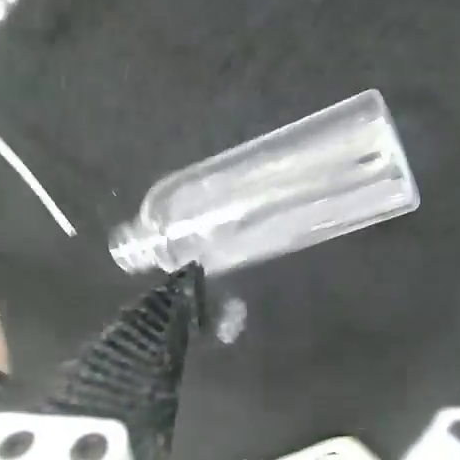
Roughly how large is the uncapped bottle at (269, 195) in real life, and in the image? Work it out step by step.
Physical size: about 13.3 cm
Edges: (112, 255), (402, 146)
Size in pixels = sqrt((402 - 112)^2 + (255 - 146)^2) = 310 px
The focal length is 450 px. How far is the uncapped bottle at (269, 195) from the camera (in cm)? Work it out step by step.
Distance from the camera = focal length * physical size / size in pixels = 450 * 13.3 / 310 = 19.3 cm
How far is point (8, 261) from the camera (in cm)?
21.3
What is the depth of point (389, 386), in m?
0.230
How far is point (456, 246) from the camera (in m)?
0.191
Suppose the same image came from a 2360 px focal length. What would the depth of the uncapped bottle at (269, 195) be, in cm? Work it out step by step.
Distance from the camera = focal length * physical size / size in pixels = 2360 * 13.3 / 310 = 101.3 cm
